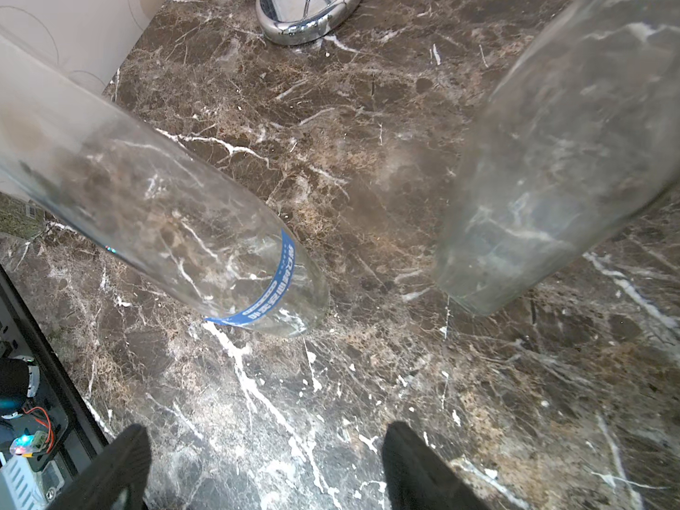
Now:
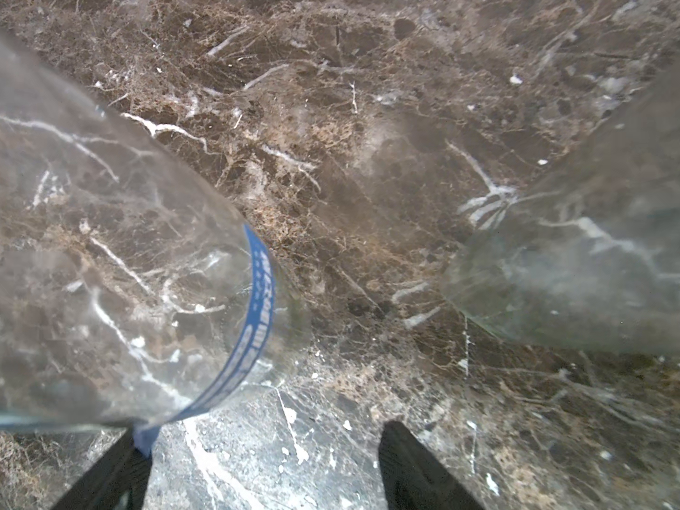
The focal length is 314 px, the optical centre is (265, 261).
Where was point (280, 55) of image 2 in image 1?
[329, 101]
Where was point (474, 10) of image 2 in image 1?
[479, 74]
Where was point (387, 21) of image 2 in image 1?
[411, 79]
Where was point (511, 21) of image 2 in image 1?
[505, 83]
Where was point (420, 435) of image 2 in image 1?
[406, 378]
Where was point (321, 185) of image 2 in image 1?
[350, 196]
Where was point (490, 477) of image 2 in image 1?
[455, 412]
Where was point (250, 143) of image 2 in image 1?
[300, 163]
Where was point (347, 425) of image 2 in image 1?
[352, 367]
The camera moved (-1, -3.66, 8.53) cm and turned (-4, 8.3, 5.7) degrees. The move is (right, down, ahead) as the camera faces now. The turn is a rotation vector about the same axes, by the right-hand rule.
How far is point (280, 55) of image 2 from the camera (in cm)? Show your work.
In image 1: (329, 101)
Lens distortion: small, but non-square pixels can throw off triangulation
Depth by eye ≈ 26.2 cm
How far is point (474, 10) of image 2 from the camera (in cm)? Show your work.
In image 1: (479, 74)
Lens distortion: small, but non-square pixels can throw off triangulation
Depth by eye ≈ 22.5 cm
